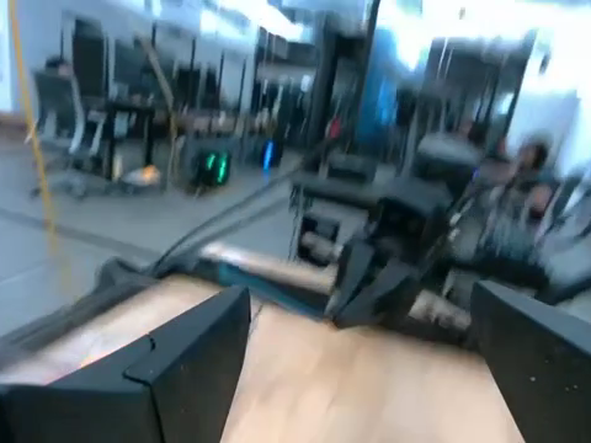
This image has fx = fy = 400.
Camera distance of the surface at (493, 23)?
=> about 3.992 meters
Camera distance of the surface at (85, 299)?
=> about 0.556 meters
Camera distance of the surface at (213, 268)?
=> about 0.726 meters
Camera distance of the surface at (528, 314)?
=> about 0.079 meters
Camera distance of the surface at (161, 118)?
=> about 4.369 meters
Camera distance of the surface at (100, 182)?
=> about 4.211 meters
